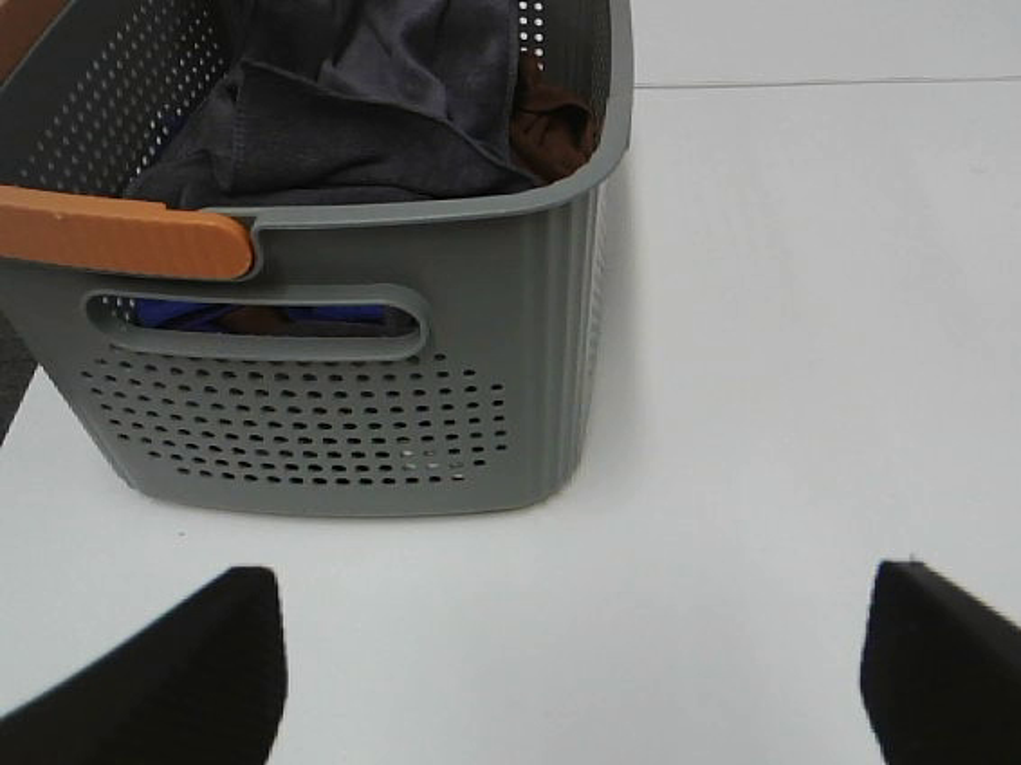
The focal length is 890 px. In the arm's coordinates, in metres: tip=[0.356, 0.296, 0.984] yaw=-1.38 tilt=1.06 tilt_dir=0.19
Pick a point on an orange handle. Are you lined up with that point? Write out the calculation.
Orange handle: pixel (118, 235)
Going straight down, the gripper lands: below the image
Gap right in the image: about -0.140 m
Gap up in the image: about 0.166 m
Image right, in the arm's axes = (cos(yaw), sin(yaw)) = (cos(-1.38), sin(-1.38)) = (0.190, -0.982)
Image up, in the arm's axes = (-sin(yaw), cos(yaw)) = (0.982, 0.190)
Move = gap right * image right + gap up * image up = -0.140 * (0.190, -0.982) + 0.166 * (0.982, 0.190) = (0.136, 0.169) m
Goal = tip + move = (0.356, 0.296) + (0.136, 0.169) = (0.492, 0.465) m
Distance to move = sqrt(0.136^2 + 0.169^2) = 0.217 m
Lined up (within 0.02 m)? 0.217 >= 0.02, so no
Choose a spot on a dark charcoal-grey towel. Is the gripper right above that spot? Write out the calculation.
Dark charcoal-grey towel: pixel (345, 107)
Going straight down, the gripper lands: below the image
Gap right in the image: about -0.109 m
Gap up in the image: about 0.341 m
Image right, in the arm's axes = (cos(yaw), sin(yaw)) = (cos(-1.38), sin(-1.38)) = (0.190, -0.982)
Image up, in the arm's axes = (-sin(yaw), cos(yaw)) = (0.982, 0.190)
Move = gap right * image right + gap up * image up = -0.109 * (0.190, -0.982) + 0.341 * (0.982, 0.190) = (0.314, 0.172) m
Goal = tip + move = (0.356, 0.296) + (0.314, 0.172) = (0.670, 0.468) m
Distance to move = sqrt(0.314^2 + 0.172^2) = 0.358 m
Lined up (within 0.02 m)? 0.358 >= 0.02, so no
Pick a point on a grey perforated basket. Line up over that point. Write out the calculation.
Grey perforated basket: pixel (361, 388)
Going straight down, the gripper lands: below the image
Gap right in the image: about -0.079 m
Gap up in the image: about 0.172 m
Image right, in the arm's axes = (cos(yaw), sin(yaw)) = (cos(-1.38), sin(-1.38)) = (0.190, -0.982)
Image up, in the arm's axes = (-sin(yaw), cos(yaw)) = (0.982, 0.190)
Move = gap right * image right + gap up * image up = -0.079 * (0.190, -0.982) + 0.172 * (0.982, 0.190) = (0.154, 0.110) m
Goal = tip + move = (0.356, 0.296) + (0.154, 0.110) = (0.510, 0.406) m
Distance to move = sqrt(0.154^2 + 0.110^2) = 0.189 m
Lined up before the move (within 0.02 m)? 0.189 >= 0.02, so no
